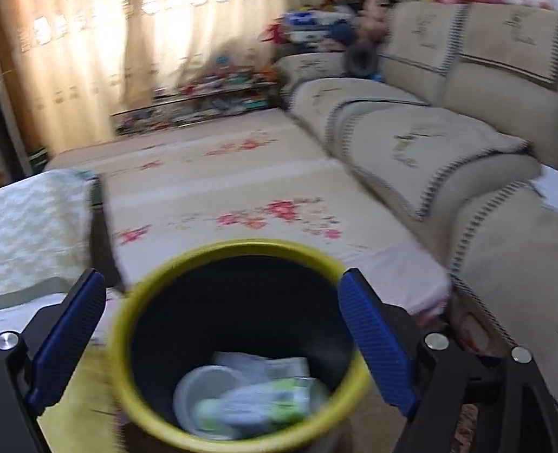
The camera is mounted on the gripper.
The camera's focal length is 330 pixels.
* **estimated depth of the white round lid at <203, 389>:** 33.6 centimeters.
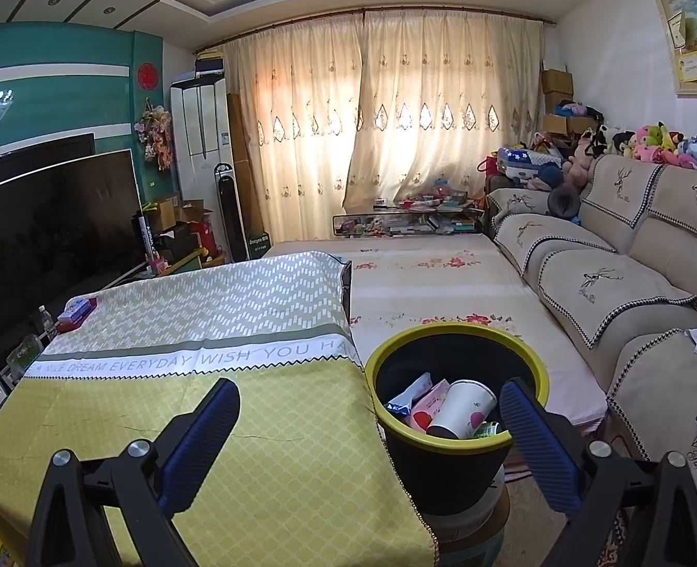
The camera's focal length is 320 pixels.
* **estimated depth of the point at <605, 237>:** 140.5 centimeters.
